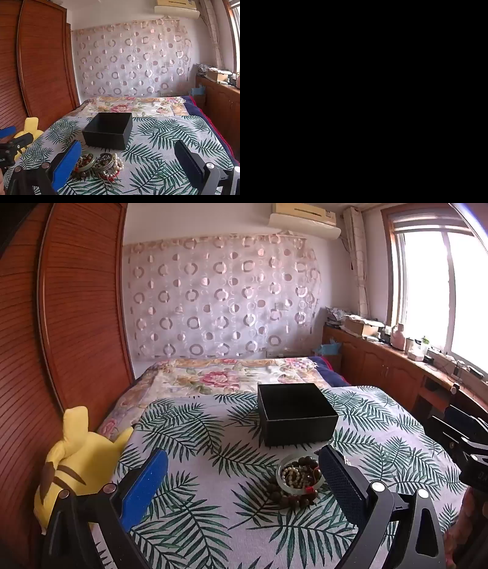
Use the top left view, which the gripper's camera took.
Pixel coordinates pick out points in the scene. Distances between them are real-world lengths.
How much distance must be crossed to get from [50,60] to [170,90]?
79.45 inches

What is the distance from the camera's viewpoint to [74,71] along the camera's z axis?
232.3 cm

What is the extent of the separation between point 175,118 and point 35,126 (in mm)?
812

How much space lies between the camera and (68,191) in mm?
170

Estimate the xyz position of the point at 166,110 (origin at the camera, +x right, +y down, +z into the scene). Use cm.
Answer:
(48.6, 12.8, 112.0)

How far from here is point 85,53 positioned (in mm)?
2171

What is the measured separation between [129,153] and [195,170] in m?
0.25

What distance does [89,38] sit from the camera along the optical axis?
2.06 meters

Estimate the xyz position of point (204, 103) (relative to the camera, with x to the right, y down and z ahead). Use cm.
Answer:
(137.2, 6.8, 150.5)

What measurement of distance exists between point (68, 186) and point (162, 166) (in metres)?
0.23

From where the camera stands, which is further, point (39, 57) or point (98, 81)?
point (98, 81)

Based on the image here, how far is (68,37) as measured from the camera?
1898 mm

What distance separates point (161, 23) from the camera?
67.51 inches

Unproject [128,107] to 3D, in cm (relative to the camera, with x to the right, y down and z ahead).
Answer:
(9.4, 11.1, 131.2)

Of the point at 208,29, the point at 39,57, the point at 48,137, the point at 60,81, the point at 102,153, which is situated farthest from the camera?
the point at 208,29

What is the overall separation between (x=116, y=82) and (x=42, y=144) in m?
1.98

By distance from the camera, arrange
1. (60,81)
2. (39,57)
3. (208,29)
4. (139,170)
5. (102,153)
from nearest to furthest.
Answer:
(139,170)
(102,153)
(39,57)
(60,81)
(208,29)

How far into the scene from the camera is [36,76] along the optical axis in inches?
33.42

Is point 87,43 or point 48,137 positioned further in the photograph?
point 87,43

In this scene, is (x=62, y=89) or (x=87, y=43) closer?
(x=62, y=89)

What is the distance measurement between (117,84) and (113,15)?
1.46 m

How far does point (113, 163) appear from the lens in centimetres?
22.9

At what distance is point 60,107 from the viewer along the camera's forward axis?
119.6 cm
